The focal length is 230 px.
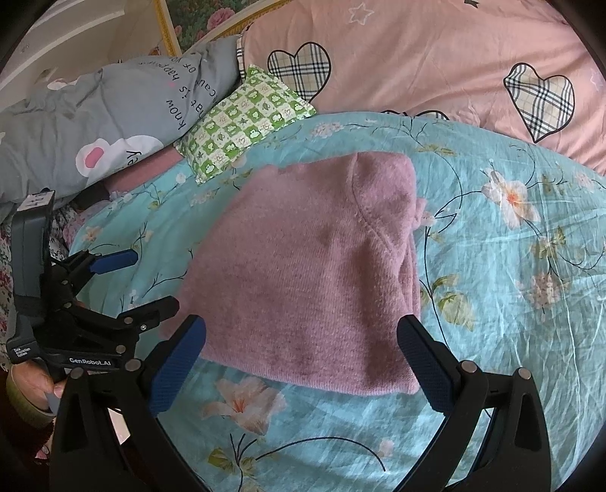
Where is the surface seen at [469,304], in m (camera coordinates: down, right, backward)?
(0.052, 0.160, -0.173)

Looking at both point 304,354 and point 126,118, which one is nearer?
point 304,354

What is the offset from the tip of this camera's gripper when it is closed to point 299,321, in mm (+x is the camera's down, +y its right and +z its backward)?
(16, -2, -32)

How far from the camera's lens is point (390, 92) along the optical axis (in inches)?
15.85

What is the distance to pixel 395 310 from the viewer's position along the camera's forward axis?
0.451 ft

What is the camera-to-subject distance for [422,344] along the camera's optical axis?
81mm

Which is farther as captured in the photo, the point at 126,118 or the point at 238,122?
the point at 238,122

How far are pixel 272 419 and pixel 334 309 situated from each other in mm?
101

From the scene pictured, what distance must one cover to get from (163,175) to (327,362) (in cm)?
60.9

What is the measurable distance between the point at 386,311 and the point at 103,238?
56.4 centimetres

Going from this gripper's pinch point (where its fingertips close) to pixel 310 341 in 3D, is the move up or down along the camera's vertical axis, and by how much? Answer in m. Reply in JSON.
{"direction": "down", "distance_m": 0.027}

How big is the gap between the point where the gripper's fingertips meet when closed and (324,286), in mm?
46

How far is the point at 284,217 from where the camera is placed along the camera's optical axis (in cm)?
23.8

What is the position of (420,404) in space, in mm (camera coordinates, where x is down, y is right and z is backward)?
(116, 90, -128)

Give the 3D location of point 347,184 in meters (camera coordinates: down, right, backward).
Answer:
(-0.071, 0.052, -0.246)

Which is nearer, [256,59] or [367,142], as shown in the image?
[367,142]

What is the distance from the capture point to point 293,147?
46.7cm

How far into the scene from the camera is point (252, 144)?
1.755 ft

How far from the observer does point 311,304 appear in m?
0.165

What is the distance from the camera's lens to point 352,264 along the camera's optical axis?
17.7cm

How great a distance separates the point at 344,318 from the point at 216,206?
1.095 feet

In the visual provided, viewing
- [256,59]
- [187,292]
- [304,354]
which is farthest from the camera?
[256,59]

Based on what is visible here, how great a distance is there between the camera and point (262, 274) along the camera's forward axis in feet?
0.619

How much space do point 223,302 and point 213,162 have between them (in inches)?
17.66

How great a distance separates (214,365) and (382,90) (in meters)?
0.578

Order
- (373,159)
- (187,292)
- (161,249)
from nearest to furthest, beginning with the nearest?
(187,292)
(373,159)
(161,249)

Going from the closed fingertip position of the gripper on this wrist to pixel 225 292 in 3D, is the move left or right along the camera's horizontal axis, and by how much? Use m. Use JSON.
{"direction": "left", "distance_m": 0.067}
